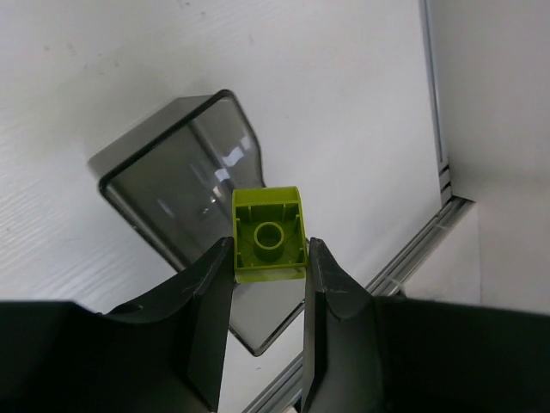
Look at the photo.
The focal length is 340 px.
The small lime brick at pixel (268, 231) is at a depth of 15.7 centimeters.
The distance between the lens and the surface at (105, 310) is 22.7 centimeters.
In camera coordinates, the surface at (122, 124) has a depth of 20.2 centimeters.
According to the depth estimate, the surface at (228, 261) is 12.0 centimeters from the camera.
